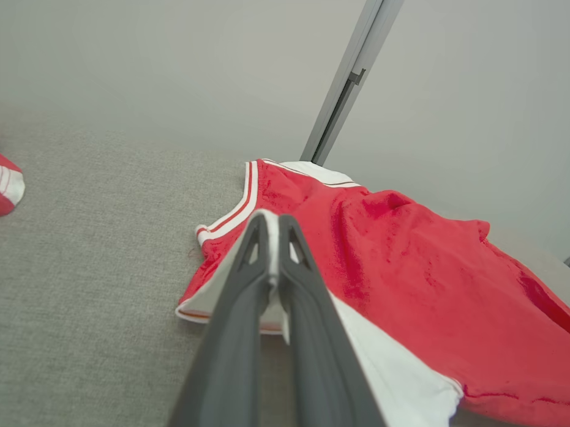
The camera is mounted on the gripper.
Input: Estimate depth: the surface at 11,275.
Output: About 17.4 cm.
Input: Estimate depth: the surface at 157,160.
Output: About 33.5 cm.
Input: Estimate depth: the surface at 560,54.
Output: About 63.7 cm.
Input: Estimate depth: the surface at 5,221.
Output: About 20.1 cm.
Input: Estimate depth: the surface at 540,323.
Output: About 29.8 cm.
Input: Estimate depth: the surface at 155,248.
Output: About 22.6 cm.
